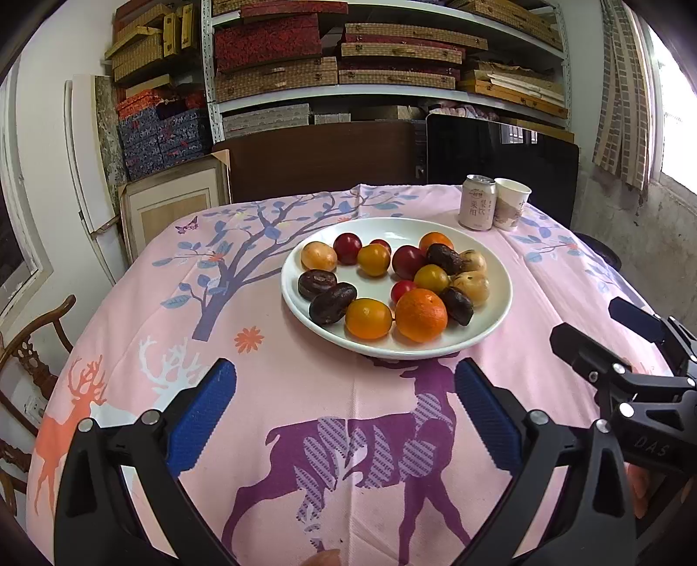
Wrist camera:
Operator: Cropping in from just one edge, from which edge, top or bottom, would the paper cup survive longer than the orange fruit seen at 419,313?
Robot: bottom
Operator: Which vertical edge of the picture, left or right, is nearest to the paper cup?
Robot: right
